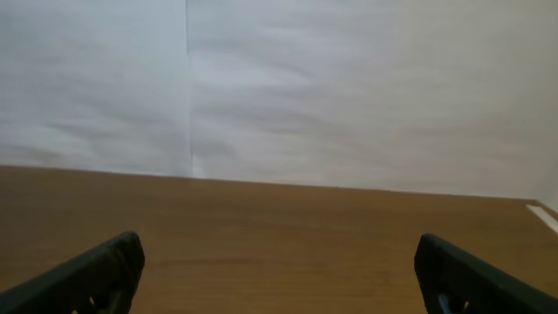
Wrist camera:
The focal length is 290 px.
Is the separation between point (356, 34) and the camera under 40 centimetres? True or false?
False

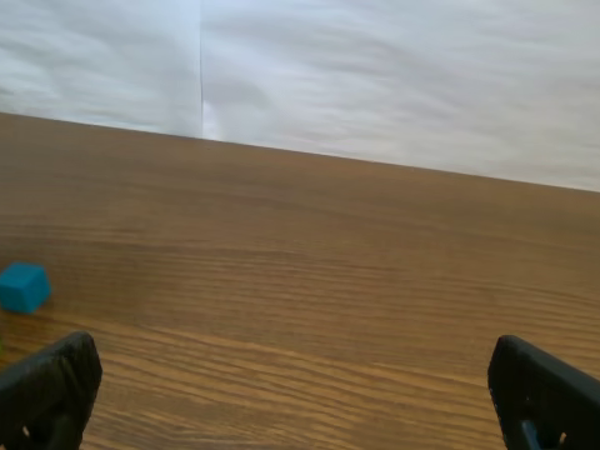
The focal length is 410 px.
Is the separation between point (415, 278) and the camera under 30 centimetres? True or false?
False

